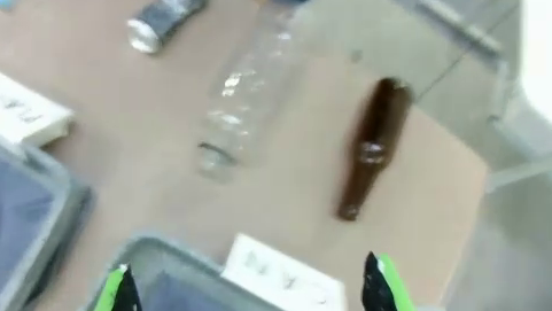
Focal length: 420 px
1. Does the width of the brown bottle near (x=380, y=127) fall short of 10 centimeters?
Yep
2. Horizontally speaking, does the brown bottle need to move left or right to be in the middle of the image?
Left
